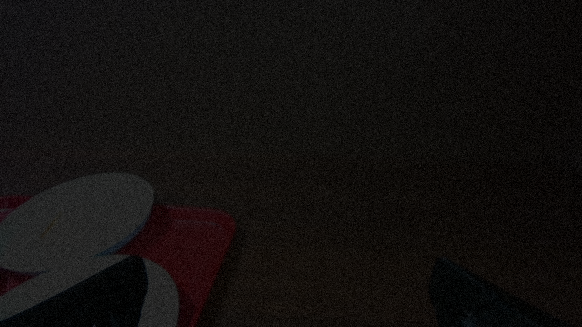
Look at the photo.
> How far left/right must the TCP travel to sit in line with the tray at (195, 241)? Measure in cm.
12.1 to the left
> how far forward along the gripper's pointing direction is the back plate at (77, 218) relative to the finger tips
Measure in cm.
26.5
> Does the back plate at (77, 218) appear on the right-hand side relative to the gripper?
No
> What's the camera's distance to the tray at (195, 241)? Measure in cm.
37.9
